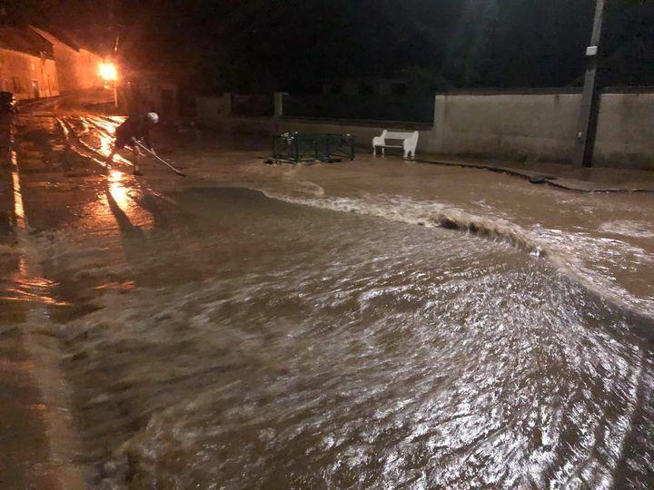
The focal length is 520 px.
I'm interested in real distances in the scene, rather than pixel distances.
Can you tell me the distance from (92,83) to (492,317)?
79.7 metres

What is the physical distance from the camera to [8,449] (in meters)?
2.71

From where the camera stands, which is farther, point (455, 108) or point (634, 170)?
point (455, 108)

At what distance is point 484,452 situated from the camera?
3.01 metres

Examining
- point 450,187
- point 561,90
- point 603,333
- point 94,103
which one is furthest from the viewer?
point 94,103

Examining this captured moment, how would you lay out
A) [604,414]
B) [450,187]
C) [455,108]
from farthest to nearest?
[455,108] > [450,187] > [604,414]

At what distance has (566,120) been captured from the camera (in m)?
13.8

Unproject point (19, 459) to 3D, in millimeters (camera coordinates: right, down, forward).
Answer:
(-1572, 1098, 2646)

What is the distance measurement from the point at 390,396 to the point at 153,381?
1671 mm

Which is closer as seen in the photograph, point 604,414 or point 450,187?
point 604,414

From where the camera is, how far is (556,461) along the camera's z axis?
2943 mm

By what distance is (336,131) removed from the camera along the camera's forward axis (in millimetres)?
20453

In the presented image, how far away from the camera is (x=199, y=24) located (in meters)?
30.8

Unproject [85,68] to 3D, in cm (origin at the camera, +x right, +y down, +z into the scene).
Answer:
(-3313, -2427, 7112)

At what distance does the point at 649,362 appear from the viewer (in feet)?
13.0

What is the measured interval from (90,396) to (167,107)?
35137 millimetres

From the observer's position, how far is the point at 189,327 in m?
4.48

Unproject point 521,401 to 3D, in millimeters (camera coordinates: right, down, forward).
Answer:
(1311, 1055, 3484)

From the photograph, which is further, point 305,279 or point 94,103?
point 94,103

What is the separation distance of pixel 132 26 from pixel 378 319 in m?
36.8

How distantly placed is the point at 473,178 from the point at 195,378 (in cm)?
1020

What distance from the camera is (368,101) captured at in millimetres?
23109

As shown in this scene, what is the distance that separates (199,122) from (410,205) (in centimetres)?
2474
